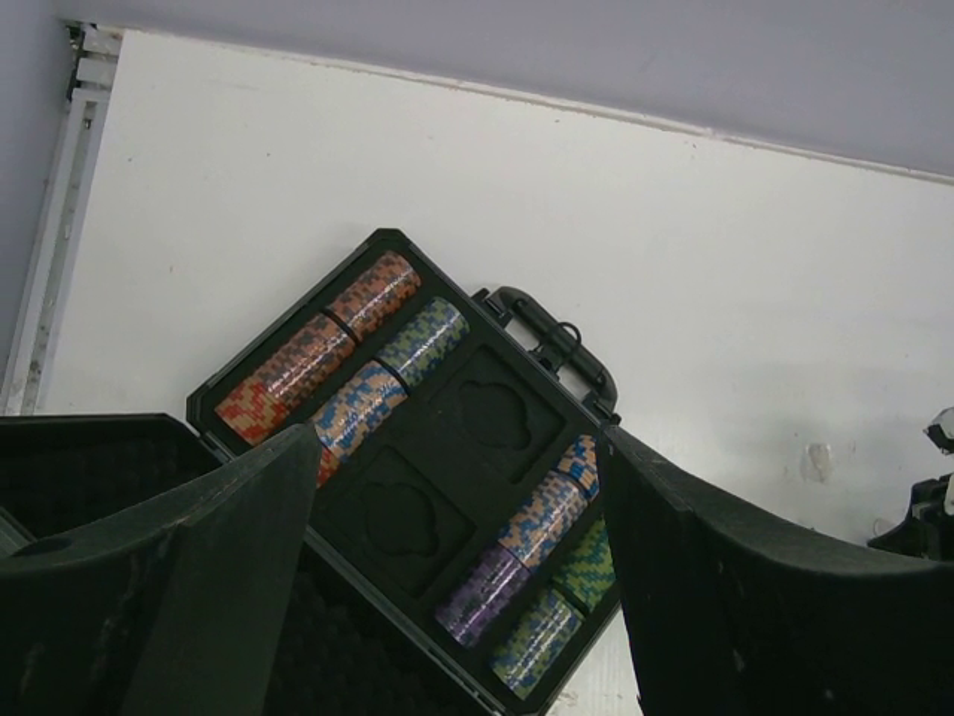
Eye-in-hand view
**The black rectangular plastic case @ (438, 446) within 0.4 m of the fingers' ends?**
yes

